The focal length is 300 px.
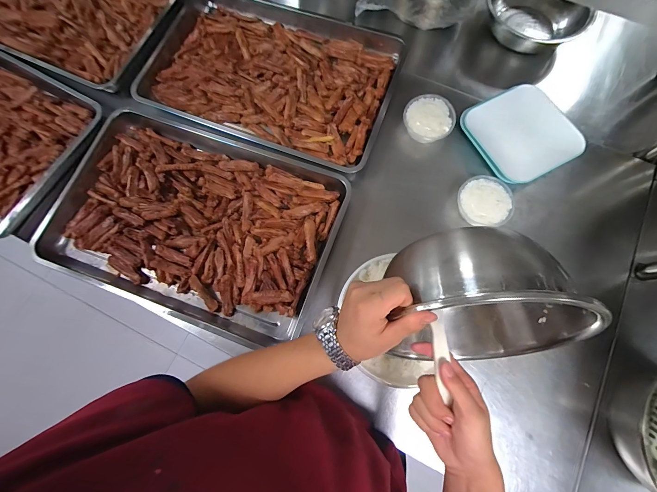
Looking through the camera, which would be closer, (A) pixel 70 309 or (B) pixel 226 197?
(B) pixel 226 197

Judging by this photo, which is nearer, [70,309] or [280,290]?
[280,290]

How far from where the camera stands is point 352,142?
27.57 inches

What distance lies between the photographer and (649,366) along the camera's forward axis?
0.568 meters

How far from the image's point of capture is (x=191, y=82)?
0.758 m

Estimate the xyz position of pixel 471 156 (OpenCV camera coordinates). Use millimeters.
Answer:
(346, -217, 715)

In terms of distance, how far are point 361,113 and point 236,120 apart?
0.310 metres

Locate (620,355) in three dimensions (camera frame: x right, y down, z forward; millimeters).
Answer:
(580, 218, 589)

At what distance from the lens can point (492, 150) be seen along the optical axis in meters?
0.688

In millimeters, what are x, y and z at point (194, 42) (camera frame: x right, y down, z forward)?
(-362, -551, 801)

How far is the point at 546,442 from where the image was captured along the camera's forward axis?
555 mm

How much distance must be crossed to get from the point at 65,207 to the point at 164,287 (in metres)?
0.298

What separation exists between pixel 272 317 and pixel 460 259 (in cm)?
39.2

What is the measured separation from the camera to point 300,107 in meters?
0.720

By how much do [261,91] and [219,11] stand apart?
14.06 inches

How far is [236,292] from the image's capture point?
2.044 ft

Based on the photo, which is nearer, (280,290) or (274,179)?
(280,290)

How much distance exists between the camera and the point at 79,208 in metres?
0.707

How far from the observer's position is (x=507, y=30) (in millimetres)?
791

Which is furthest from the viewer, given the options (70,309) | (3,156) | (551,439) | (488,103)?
(70,309)

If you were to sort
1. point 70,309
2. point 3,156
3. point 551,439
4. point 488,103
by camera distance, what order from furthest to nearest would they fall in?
point 70,309, point 3,156, point 488,103, point 551,439

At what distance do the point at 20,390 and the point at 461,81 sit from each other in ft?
5.548

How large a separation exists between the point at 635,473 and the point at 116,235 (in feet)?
3.624
